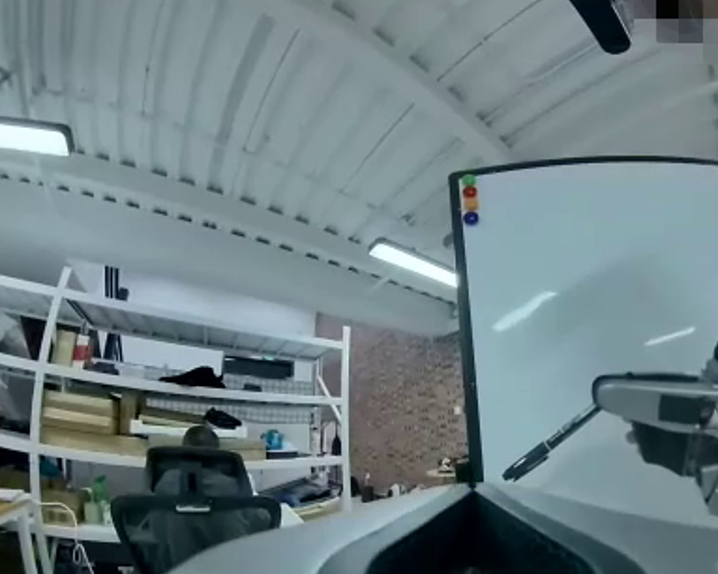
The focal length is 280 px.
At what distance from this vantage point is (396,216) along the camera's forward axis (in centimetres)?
238.3

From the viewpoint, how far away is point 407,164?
1.91 metres

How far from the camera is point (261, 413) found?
7.610ft

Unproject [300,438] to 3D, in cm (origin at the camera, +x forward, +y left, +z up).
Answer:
(228.4, 55.6, -124.4)

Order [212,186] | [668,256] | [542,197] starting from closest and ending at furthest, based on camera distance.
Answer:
[668,256] → [542,197] → [212,186]

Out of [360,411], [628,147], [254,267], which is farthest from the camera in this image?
[360,411]

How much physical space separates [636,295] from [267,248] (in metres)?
2.88

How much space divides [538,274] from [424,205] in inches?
76.10

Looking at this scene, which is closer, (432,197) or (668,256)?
(668,256)

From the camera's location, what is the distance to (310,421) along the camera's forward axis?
236.9 cm

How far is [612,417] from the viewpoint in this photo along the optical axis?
26.0cm

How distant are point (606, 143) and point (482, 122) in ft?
2.88

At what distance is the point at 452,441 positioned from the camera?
3.09 meters

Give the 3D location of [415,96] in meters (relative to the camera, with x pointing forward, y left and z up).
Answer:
(1.321, -0.217, 0.958)

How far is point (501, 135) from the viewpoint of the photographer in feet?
5.17

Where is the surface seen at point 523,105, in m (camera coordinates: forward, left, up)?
(1.362, -0.853, 1.107)

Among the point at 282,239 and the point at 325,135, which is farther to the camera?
the point at 282,239

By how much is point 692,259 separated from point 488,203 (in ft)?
1.32

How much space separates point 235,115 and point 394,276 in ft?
6.56

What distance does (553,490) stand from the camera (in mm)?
260

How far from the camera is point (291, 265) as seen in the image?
2.92 metres

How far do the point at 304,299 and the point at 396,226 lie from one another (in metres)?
1.18

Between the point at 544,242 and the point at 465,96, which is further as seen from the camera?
the point at 465,96
